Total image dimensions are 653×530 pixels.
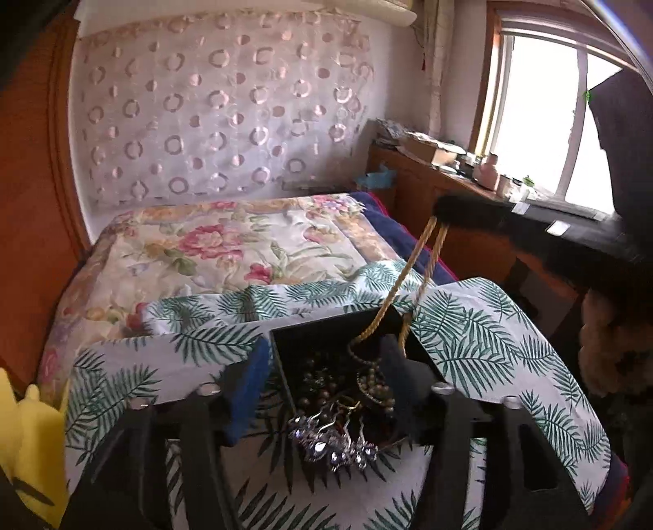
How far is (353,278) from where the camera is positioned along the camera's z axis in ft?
2.50

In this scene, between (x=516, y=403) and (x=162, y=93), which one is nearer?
(x=516, y=403)

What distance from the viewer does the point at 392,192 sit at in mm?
1774

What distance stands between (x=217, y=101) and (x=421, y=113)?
5.209 ft

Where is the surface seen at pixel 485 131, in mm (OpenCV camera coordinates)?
(1207, -1105, 1380)

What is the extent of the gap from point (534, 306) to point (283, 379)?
1.70m

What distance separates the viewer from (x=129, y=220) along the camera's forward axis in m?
0.89

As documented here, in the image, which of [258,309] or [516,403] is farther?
[258,309]

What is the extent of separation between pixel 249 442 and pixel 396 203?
1898 mm

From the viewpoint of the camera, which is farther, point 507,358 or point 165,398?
point 507,358

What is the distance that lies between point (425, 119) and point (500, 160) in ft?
2.44

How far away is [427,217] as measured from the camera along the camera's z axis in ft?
5.17

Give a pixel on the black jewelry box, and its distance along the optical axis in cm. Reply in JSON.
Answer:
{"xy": [327, 330], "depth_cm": 23.0}

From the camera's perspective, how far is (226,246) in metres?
0.89

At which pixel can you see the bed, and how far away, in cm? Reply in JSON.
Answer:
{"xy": [212, 261], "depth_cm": 80.2}

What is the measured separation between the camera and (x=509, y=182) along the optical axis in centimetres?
114.0

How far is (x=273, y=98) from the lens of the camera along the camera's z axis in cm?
143.7

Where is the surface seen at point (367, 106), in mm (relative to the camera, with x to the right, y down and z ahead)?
(343, -1408, 1695)

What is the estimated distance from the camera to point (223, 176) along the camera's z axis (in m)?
1.66

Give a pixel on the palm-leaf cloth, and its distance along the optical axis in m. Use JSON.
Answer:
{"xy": [482, 338], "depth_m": 0.296}
